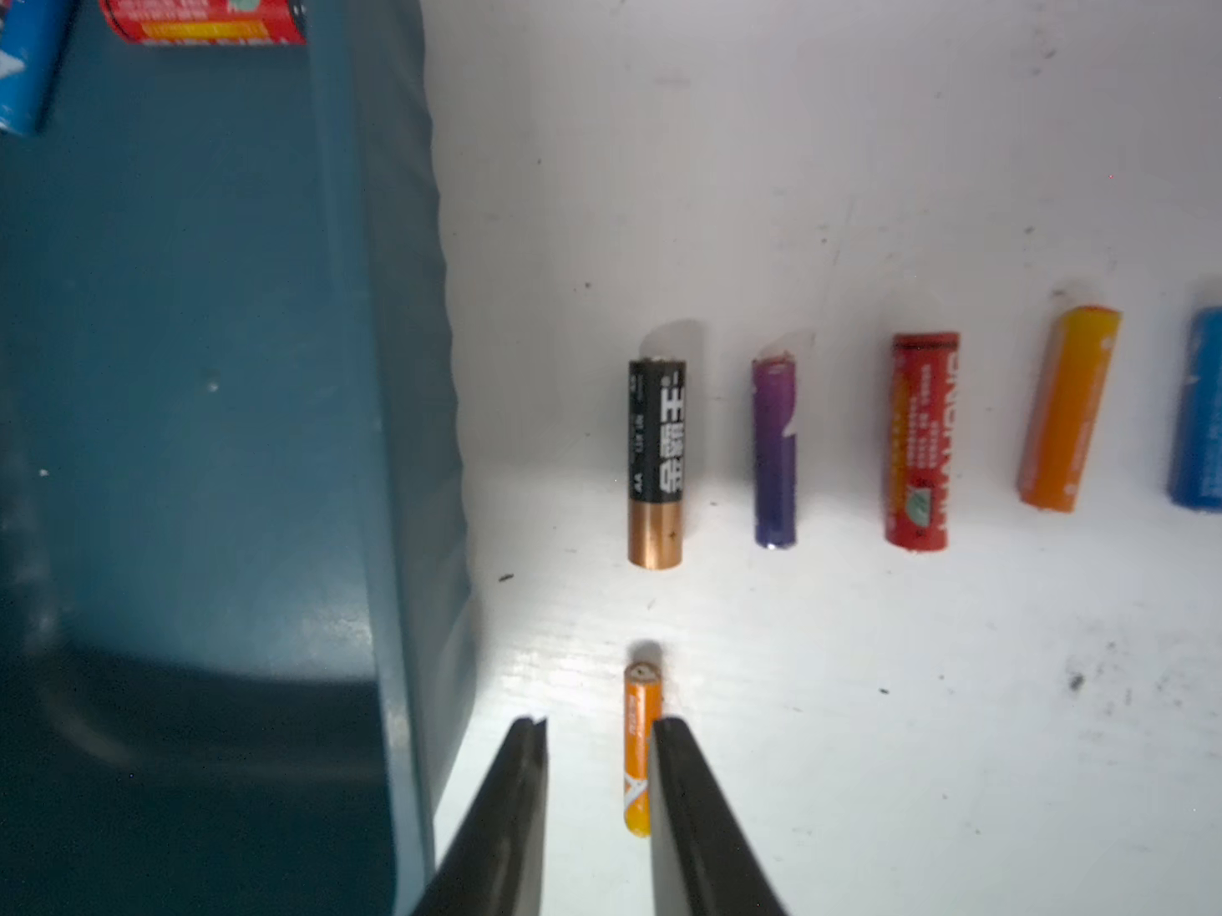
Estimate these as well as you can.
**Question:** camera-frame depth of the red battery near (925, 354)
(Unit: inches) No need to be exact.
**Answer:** Somewhere near 5 in.

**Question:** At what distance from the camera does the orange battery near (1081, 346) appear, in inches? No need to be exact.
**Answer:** It's about 5 in away.

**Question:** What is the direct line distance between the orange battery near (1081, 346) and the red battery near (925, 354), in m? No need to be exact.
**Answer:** Somewhere around 0.03 m.

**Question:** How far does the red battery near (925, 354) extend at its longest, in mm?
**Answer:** 46 mm.

